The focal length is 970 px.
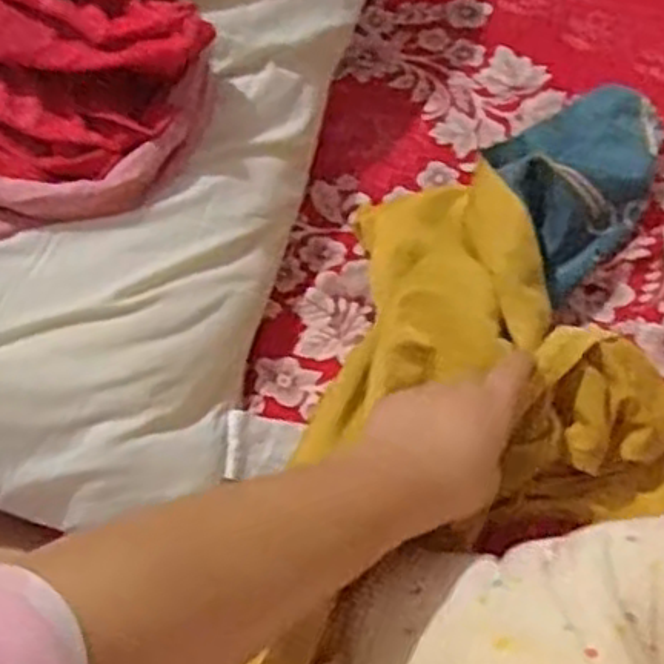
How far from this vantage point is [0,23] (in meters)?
0.645

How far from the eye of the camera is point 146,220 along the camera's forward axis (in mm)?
660

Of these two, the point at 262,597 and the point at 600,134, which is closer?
the point at 262,597

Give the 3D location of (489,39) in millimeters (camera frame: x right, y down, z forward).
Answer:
(143, -272, 905)

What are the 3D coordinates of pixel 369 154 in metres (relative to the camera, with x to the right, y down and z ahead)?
(0.030, -0.152, 0.829)

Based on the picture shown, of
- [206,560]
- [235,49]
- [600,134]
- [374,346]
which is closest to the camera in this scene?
[206,560]

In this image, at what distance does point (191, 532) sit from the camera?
15.39 inches

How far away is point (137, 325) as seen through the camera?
639 millimetres

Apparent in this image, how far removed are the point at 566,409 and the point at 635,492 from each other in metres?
0.080

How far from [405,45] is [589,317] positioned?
31.3cm

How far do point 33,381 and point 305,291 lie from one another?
9.22 inches

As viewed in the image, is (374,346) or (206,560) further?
(374,346)

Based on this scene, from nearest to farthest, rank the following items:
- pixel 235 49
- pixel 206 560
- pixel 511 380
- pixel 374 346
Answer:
pixel 206 560, pixel 511 380, pixel 374 346, pixel 235 49

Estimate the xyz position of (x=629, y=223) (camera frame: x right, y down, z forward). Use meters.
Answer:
(0.230, -0.086, 0.784)

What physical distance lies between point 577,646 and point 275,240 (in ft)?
1.157

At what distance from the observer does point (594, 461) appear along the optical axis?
0.647m

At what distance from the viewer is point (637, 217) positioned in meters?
0.787

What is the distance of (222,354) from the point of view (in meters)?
0.674

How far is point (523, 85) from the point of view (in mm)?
879

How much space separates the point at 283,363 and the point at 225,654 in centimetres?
33.2

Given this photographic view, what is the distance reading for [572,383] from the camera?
0.646 m

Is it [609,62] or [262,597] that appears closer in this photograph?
[262,597]

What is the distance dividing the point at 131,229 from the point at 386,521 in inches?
11.35
